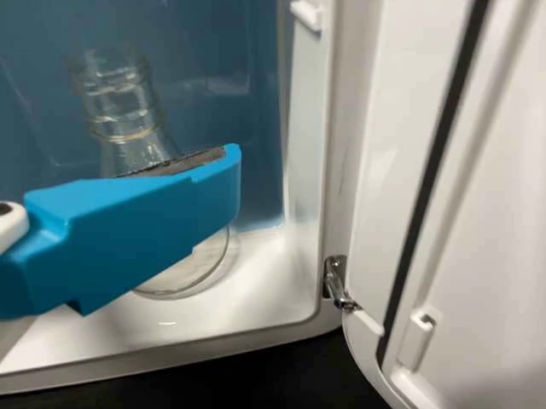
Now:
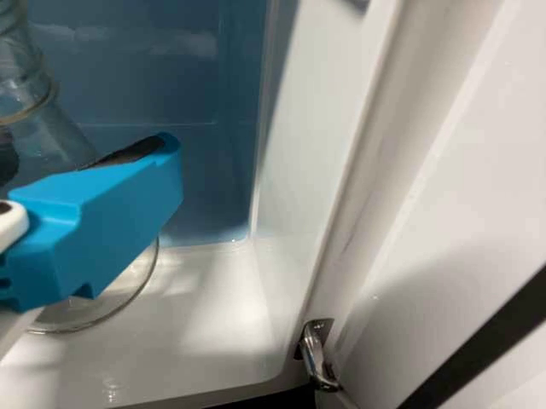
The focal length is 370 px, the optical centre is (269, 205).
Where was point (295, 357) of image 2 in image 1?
[324, 295]
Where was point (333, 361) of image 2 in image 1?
[348, 287]
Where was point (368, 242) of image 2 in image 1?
[351, 183]
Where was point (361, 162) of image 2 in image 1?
[334, 126]
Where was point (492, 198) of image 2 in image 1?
[398, 129]
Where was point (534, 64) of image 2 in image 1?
[397, 52]
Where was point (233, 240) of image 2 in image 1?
[274, 226]
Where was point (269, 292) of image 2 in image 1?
[303, 255]
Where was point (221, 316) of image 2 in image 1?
[268, 278]
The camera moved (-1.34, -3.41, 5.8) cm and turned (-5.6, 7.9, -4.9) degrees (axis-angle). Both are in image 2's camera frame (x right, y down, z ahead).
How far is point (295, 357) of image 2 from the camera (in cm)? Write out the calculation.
Match in image 1: (324, 295)
Lens distortion: small
Without the rotation = (324, 295) rotated by (5.6, -7.9, 4.9) degrees = (266, 259)
Parallax in y = 259 - 357 = -98 px
Pixels from centre = 259 - 205 = 54 px
Depth = (focal length * move down - pixels from centre * move ahead) / parallax = (370 * (-3.41) - 54 * 5.8) / (-98) = (-1261.7 - 313.2) / (-98) = -1574.9 / (-98) = 16.1 cm
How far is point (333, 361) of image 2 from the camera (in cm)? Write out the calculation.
Match in image 1: (348, 287)
Lens distortion: small
Without the rotation = (348, 287) rotated by (5.6, -7.9, 4.9) degrees = (290, 253)
Parallax in y = 253 - 361 = -108 px
Pixels from centre = 253 - 205 = 48 px
Depth = (focal length * move down - pixels from centre * move ahead) / parallax = (370 * (-3.41) - 48 * 5.8) / (-108) = (-1261.7 - 278.4) / (-108) = -1540.1 / (-108) = 14.3 cm
